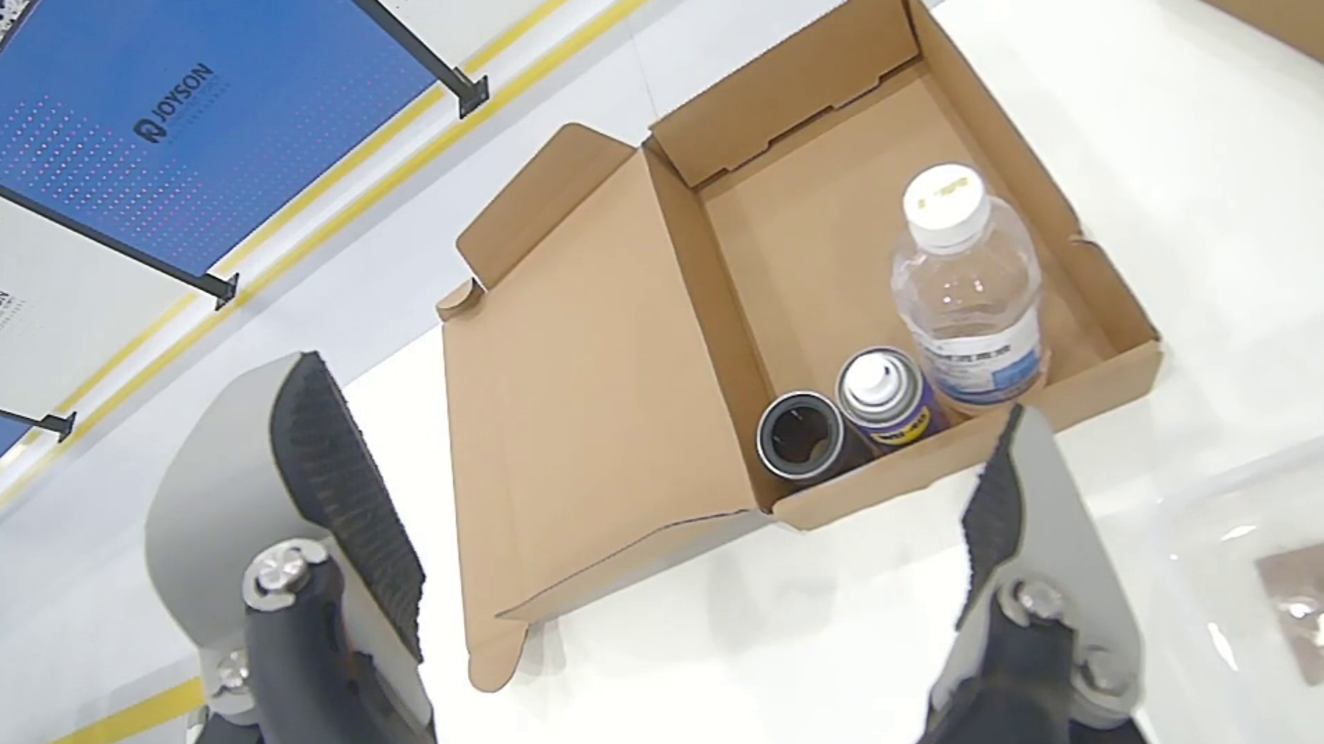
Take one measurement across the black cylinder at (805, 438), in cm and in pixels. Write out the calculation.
Actual size ≈ 5.3 cm
Opposite edges: (781, 396), (828, 478)
Size in the image = √((828 - 781)² + (478 - 396)²) = 95 px
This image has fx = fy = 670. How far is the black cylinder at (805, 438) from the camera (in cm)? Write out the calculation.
Depth = focal length · actual size / size in the image = 670 · 5.3 / 95 = 37.4 cm
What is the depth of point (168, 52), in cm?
203.7
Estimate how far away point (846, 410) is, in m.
0.33
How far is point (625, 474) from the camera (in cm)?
44.3
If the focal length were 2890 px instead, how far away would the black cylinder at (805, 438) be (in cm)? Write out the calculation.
Depth = focal length · actual size / size in the image = 2890 · 5.3 / 95 = 161.2 cm
